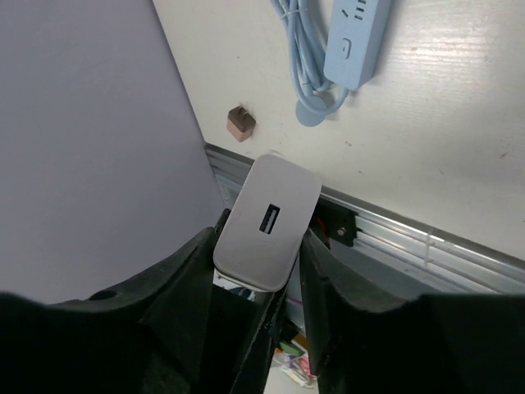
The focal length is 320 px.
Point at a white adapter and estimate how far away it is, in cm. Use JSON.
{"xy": [358, 22], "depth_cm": 27.7}
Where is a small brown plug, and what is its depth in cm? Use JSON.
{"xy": [241, 122], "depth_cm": 51.9}
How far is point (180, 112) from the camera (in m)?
0.662
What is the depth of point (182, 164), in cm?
70.1
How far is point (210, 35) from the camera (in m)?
0.488
